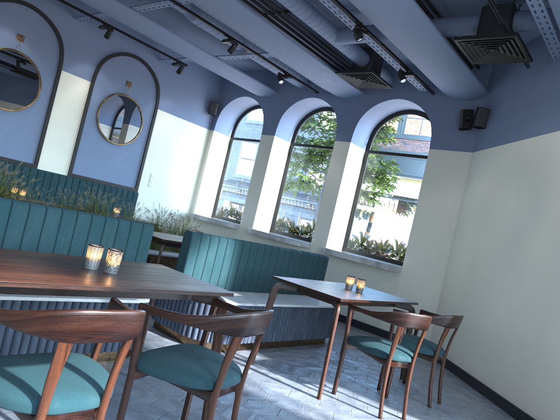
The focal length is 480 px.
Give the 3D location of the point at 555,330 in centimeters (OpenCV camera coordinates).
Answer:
(231, 101, 406)

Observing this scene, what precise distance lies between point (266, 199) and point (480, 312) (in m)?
4.40

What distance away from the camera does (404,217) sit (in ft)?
24.0

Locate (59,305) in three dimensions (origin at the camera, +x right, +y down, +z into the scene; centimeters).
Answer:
(-135, 58, 296)

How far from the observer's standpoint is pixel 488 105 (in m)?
6.21

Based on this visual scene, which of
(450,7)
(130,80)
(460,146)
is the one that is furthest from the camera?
(130,80)

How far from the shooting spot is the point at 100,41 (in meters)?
7.69

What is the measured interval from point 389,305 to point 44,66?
5962 mm

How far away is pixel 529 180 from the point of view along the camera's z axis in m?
4.94

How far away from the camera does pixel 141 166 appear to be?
28.2ft

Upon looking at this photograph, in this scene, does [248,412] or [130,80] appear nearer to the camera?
[248,412]

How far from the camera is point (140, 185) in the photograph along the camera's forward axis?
28.4 feet

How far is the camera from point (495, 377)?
4715mm

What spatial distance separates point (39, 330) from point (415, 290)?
566 cm

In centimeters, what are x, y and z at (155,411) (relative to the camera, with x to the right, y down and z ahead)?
(-70, 114, 274)

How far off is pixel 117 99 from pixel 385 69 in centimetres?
435

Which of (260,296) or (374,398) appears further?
(260,296)

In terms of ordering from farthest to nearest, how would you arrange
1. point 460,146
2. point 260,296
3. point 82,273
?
point 460,146 → point 260,296 → point 82,273

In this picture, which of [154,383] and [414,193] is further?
[414,193]

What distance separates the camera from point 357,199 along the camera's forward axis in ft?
25.8

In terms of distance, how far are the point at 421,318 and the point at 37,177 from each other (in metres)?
6.07

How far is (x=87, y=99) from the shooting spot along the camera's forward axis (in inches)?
302

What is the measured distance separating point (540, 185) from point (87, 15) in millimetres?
6266
